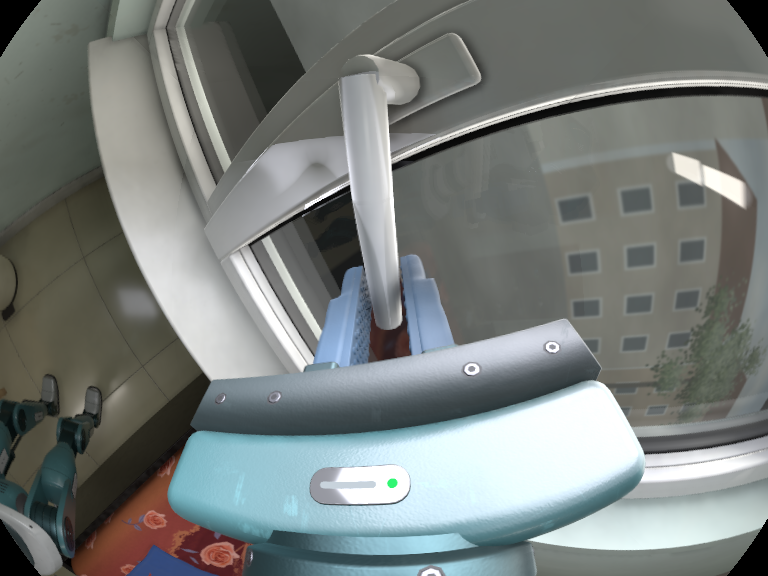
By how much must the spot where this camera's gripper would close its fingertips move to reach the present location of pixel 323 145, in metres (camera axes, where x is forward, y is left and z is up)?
(0.005, 0.041, 0.087)

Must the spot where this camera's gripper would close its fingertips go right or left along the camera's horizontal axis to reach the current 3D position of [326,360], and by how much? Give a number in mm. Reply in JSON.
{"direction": "left", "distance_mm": 21}

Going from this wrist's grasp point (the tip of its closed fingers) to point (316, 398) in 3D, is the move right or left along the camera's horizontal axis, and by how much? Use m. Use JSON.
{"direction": "left", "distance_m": 0.017}

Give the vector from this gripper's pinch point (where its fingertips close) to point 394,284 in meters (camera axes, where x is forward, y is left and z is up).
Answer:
(-0.024, -0.004, -0.005)

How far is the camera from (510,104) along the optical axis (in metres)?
0.091

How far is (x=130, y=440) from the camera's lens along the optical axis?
2.340 ft

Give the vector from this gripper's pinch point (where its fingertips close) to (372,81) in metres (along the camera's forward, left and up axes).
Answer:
(-0.077, 0.005, 0.066)

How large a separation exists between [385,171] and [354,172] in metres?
0.012

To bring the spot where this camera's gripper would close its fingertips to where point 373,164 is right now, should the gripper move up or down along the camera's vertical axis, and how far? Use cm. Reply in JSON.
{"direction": "up", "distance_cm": 3.9}

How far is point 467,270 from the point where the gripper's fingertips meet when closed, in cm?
205.9

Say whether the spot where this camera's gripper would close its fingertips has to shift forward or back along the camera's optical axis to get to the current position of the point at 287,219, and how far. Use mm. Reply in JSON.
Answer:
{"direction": "forward", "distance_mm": 128}

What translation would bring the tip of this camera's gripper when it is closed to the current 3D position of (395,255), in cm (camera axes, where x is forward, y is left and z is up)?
(-3.1, -0.4, 0.8)

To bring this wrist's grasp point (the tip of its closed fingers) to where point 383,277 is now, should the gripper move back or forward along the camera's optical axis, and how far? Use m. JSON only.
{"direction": "back", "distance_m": 0.029}

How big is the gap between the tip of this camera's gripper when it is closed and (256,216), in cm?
17.4

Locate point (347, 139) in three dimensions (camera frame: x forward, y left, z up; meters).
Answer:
(0.090, 0.014, 0.056)

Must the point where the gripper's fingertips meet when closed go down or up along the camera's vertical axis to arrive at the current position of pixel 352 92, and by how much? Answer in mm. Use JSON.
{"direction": "up", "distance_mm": 63}

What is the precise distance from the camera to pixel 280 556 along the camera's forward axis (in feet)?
0.079

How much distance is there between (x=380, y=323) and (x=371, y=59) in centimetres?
12.3

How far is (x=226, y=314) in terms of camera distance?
42.2cm
